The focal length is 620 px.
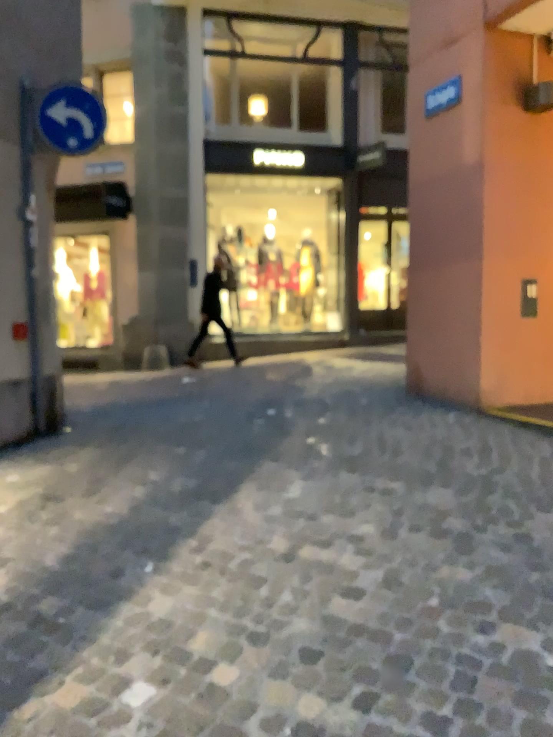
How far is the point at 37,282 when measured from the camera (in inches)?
187

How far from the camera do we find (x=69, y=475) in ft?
12.7

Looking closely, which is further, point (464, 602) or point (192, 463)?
point (192, 463)

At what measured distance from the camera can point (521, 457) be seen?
367 cm

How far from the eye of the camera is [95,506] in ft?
11.0

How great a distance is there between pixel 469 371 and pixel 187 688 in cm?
357

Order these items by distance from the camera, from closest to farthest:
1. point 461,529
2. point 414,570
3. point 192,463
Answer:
point 414,570 → point 461,529 → point 192,463

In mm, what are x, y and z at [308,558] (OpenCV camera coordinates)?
(139, 837, 2613)

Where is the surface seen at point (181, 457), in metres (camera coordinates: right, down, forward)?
(-0.62, 0.64, 4.07)

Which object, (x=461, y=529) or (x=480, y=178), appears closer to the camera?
(x=461, y=529)

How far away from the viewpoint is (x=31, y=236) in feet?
15.4

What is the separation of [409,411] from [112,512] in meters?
2.47

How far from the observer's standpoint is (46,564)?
8.98ft

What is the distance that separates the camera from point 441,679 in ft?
6.00

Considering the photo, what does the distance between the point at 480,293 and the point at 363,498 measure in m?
2.28

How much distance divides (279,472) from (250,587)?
129 cm

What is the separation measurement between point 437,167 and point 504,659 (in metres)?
4.00

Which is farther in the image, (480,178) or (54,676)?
(480,178)

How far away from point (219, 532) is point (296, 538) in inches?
14.9

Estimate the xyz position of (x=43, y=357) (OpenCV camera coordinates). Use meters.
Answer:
(-1.81, -0.03, 4.82)

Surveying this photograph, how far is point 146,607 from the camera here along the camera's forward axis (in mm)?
2322

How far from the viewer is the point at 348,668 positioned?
1913 millimetres

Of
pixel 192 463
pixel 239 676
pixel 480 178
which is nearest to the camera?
pixel 239 676
